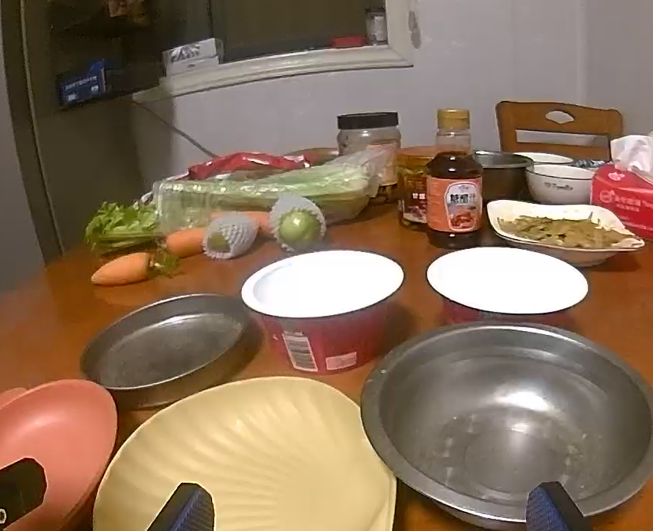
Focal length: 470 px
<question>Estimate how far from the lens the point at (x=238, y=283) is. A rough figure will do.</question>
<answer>475 millimeters.</answer>
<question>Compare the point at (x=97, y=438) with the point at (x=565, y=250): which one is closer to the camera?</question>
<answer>The point at (x=97, y=438).</answer>
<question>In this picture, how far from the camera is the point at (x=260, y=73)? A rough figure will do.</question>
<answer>1452 millimeters.</answer>
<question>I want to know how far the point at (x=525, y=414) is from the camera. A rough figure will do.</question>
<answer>240 millimeters.</answer>
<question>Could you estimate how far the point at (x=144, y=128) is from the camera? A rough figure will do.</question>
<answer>1494 millimeters.</answer>
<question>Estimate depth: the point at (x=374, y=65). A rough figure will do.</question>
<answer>1442 millimeters.</answer>
